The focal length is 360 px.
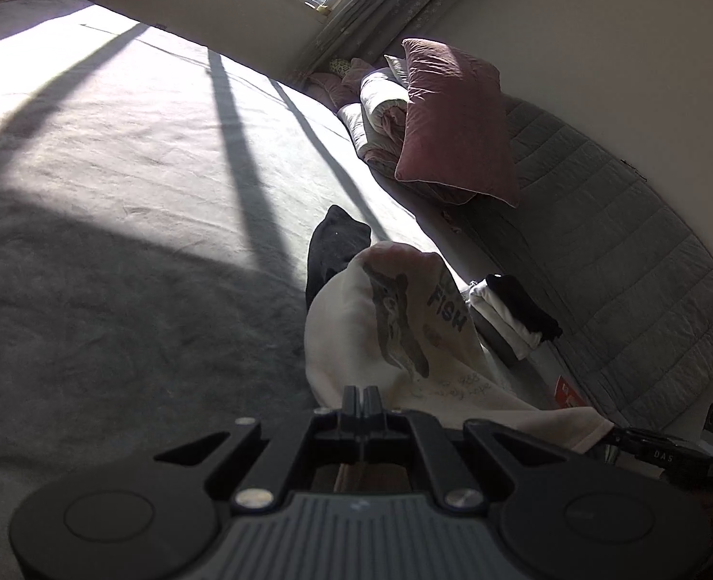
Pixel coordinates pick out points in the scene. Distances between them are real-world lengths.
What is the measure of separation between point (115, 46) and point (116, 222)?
30.37 inches

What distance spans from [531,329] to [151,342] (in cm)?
62.1

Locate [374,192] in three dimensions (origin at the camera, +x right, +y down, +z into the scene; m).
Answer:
(0.047, -0.253, 0.910)

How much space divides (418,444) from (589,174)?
1404 mm

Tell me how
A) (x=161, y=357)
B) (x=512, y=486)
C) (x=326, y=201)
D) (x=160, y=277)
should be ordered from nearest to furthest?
(x=512, y=486) → (x=161, y=357) → (x=160, y=277) → (x=326, y=201)

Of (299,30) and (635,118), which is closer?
(635,118)

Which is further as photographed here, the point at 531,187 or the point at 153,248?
the point at 531,187

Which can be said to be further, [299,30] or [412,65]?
[299,30]

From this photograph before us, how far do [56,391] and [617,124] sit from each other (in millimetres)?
1737

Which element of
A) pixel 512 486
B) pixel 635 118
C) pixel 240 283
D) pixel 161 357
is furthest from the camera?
pixel 635 118

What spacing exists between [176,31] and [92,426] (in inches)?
103.31

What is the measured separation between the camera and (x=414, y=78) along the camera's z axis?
1.070m

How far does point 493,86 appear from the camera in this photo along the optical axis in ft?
3.588

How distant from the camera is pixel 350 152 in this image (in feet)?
3.693

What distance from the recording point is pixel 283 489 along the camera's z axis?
0.061 metres

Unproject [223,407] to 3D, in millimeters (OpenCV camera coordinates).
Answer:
(-95, 82, 234)

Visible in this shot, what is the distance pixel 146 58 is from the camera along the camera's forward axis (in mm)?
666

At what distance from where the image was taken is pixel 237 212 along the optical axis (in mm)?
431

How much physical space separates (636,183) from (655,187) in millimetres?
102

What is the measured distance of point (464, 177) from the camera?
1.028 m

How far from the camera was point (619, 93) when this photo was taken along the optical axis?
3.529 ft

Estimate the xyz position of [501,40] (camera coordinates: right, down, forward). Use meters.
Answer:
(0.872, -1.536, 1.671)

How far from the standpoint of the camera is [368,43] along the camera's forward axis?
211.3 centimetres
